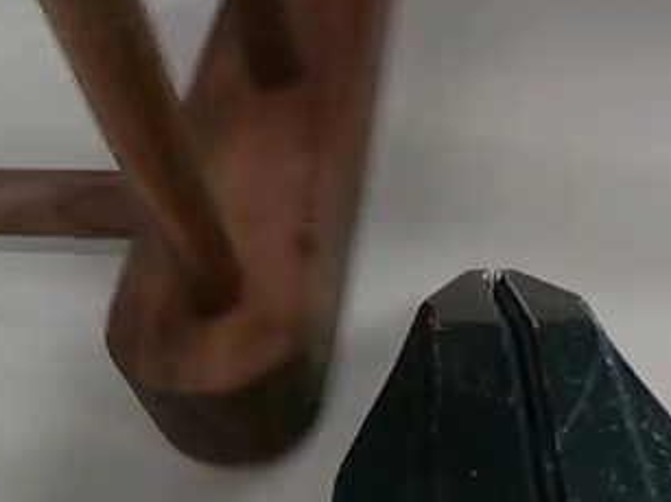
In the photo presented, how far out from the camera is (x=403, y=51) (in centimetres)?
14.4

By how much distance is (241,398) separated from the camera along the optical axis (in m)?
0.09

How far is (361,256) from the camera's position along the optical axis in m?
0.12

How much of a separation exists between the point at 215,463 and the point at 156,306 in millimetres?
21

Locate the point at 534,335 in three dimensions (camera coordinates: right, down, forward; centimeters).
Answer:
(1.8, 0.8, 7.7)

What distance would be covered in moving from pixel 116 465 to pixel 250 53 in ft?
0.18

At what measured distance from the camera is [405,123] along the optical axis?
0.441 feet

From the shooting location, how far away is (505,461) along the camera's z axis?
6.4cm

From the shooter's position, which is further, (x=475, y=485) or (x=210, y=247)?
(x=210, y=247)

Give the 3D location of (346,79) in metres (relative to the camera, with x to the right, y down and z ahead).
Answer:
(0.002, -0.024, 0.120)

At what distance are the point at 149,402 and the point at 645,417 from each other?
5.6 cm

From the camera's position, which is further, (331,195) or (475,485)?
(331,195)

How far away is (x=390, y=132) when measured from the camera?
134 millimetres

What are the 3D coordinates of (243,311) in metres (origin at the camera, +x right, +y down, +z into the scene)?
(-0.010, 0.007, 0.097)

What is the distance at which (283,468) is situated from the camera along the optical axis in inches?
4.11

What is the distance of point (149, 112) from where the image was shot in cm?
7.9

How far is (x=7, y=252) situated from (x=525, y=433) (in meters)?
0.08

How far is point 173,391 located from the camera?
0.09m

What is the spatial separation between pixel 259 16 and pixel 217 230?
0.04m

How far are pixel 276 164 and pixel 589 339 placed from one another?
5.0 centimetres
